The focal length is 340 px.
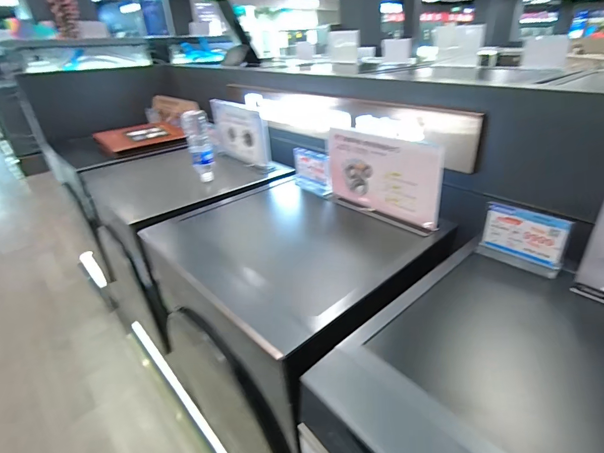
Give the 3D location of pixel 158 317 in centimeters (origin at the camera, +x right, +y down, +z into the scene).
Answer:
(-45.5, 29.3, 115.5)

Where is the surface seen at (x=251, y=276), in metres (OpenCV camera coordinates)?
(-0.196, 0.200, 1.410)

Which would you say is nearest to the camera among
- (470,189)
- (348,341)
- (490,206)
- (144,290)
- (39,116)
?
(348,341)

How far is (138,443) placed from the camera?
1633 mm

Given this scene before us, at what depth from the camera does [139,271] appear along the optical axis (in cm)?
108.2

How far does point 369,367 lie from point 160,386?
1917 mm

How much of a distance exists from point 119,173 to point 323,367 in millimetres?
1453

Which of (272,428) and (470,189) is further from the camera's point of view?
(470,189)

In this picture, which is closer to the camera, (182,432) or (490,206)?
(490,206)

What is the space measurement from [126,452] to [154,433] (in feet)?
0.401

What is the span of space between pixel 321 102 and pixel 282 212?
1.815 ft

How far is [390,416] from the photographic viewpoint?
0.465 meters

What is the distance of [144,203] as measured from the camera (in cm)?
173.8

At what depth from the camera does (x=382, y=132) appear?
99.1 centimetres

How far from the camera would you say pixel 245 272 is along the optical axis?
4.579 feet

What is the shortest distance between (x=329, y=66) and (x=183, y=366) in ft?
5.764

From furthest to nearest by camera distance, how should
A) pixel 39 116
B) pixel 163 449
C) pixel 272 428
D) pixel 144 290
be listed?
1. pixel 39 116
2. pixel 163 449
3. pixel 144 290
4. pixel 272 428

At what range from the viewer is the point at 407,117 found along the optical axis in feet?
3.102

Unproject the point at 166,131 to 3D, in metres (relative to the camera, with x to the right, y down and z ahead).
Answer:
(-0.683, -0.488, 1.826)

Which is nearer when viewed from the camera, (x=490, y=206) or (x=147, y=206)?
(x=490, y=206)

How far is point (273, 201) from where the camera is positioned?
53.31 inches

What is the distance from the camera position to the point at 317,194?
3.684 ft

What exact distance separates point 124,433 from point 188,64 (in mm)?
2261
